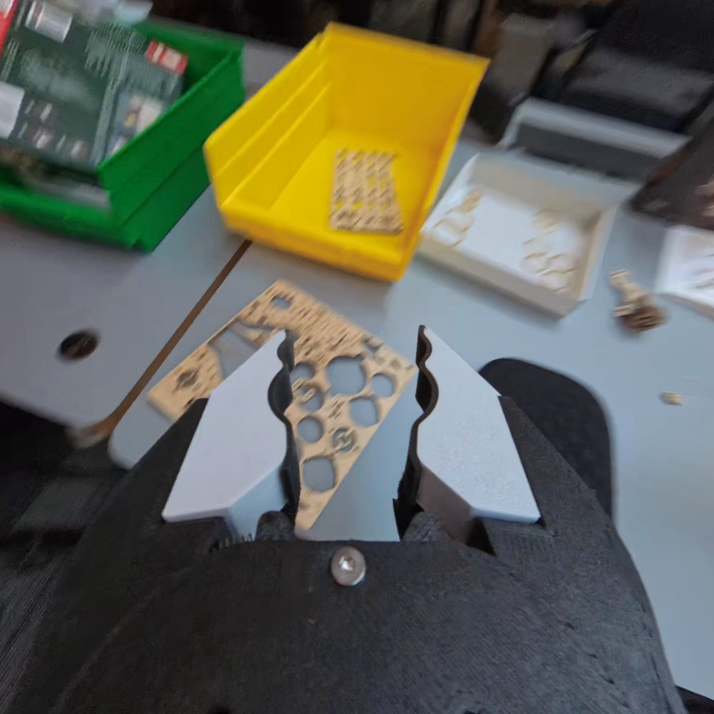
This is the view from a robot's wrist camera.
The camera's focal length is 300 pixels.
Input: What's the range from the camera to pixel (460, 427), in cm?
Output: 8.1
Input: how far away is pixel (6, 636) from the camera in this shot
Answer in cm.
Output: 71.0
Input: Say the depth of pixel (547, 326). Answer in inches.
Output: 13.1
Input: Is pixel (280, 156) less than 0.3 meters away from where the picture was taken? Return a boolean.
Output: False
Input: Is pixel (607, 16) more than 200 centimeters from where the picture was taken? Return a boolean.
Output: False
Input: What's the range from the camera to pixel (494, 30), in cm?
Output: 194.7
